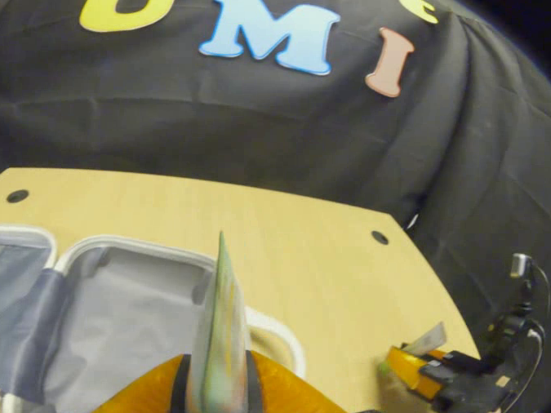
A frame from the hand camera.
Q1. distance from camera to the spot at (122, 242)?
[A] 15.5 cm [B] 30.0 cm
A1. B

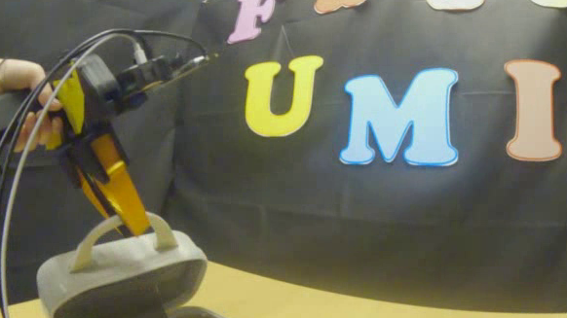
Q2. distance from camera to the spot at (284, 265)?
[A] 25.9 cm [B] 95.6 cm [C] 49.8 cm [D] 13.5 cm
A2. B

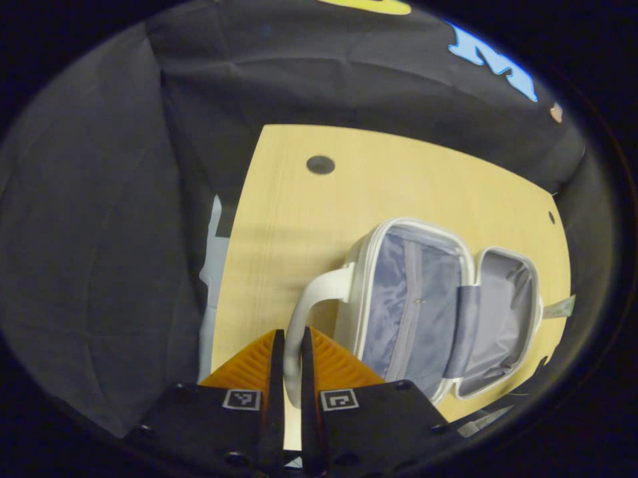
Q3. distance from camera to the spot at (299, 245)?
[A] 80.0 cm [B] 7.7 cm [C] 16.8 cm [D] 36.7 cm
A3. D

